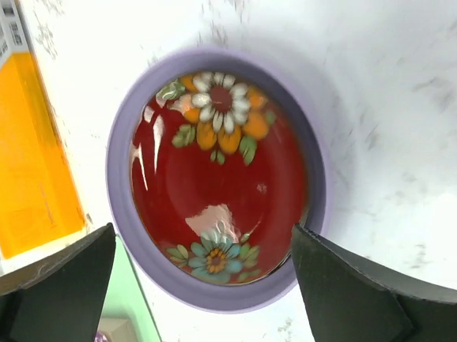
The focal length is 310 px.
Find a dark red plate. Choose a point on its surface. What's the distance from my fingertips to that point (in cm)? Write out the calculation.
Where the fingertips would meet: at (202, 233), depth ≈ 14.9 cm
Dark red plate: at (219, 173), depth ≈ 22.8 cm
Ahead = object depth - fingertip depth = 22.8 - 14.9 = 7.9 cm
Right of the fingertips ≈ 1.1 cm
Down from the fingertips ≈ -3.3 cm
Straight-line distance = √(ahead² + right² + down²) = √(7.9² + 1.1² + (-3.3)²) = 8.6 cm
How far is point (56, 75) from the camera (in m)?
0.349
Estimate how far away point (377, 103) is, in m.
0.184
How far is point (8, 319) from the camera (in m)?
0.069
